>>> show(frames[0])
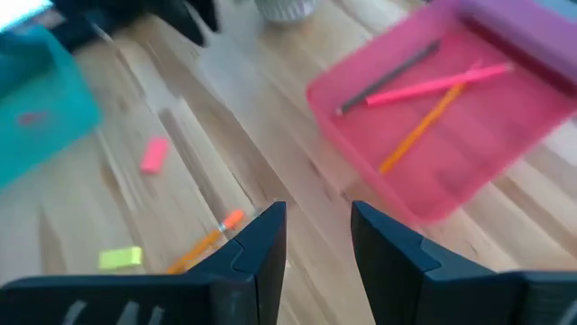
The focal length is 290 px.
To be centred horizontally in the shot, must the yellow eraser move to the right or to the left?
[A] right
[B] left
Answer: A
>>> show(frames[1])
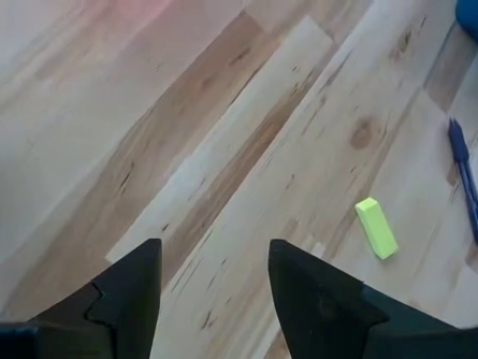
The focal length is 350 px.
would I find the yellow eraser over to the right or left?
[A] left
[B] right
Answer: B
